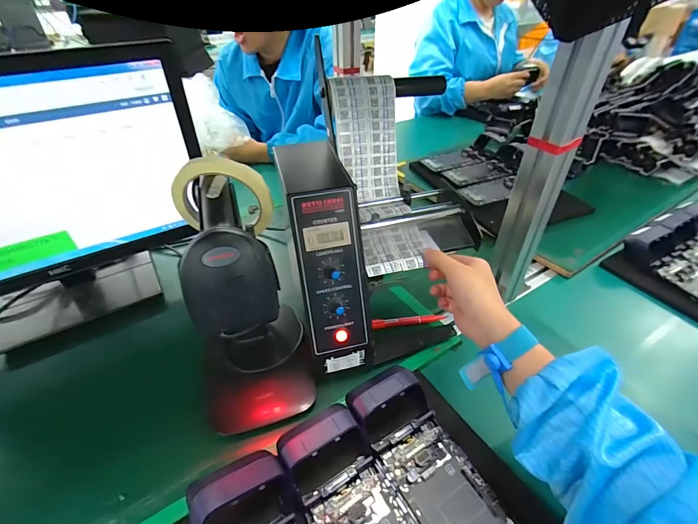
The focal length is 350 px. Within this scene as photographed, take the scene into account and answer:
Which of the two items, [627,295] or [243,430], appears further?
[627,295]

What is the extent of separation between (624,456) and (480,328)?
0.14 m

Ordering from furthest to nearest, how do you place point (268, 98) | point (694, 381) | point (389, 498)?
point (268, 98), point (694, 381), point (389, 498)

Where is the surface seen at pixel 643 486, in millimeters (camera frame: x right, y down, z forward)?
(208, 159, 249)

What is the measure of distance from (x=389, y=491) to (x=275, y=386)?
16.7cm

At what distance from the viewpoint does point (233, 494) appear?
0.29m

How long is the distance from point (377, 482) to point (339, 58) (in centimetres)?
68.3

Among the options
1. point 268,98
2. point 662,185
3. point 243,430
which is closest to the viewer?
point 243,430

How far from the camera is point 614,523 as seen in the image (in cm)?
25.5

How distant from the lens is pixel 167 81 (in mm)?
416

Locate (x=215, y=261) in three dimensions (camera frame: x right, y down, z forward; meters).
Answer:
(-0.095, -0.001, 0.253)

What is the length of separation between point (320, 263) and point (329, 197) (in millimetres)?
70

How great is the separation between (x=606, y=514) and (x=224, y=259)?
334mm

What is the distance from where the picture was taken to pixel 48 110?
0.37m

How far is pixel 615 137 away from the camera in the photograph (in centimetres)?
89.9

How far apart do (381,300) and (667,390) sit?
461 millimetres

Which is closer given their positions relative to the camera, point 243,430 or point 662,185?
point 243,430

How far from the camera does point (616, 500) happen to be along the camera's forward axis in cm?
25.7

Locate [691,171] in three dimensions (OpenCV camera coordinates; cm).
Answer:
(80.5, -21.2, 82.9)

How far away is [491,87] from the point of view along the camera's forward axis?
120.1 cm

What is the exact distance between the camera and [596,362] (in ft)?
0.97

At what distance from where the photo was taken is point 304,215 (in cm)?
35.7

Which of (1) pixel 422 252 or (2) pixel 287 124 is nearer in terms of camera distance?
(1) pixel 422 252
